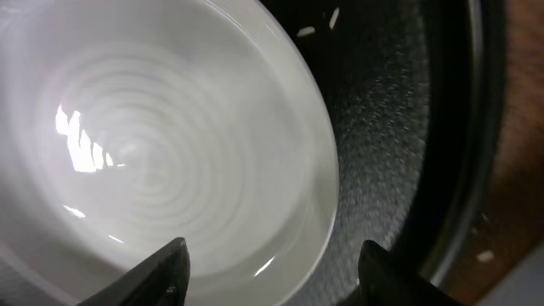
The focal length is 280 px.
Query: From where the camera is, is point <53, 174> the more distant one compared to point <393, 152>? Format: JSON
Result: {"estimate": true}
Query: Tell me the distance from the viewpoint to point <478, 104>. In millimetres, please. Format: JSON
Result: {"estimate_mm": 110}
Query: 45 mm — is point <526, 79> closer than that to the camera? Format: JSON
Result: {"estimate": false}
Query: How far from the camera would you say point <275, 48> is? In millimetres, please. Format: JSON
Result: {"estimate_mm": 111}
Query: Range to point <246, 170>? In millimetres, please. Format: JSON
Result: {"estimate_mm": 133}
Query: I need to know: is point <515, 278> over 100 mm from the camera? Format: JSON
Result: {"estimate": true}
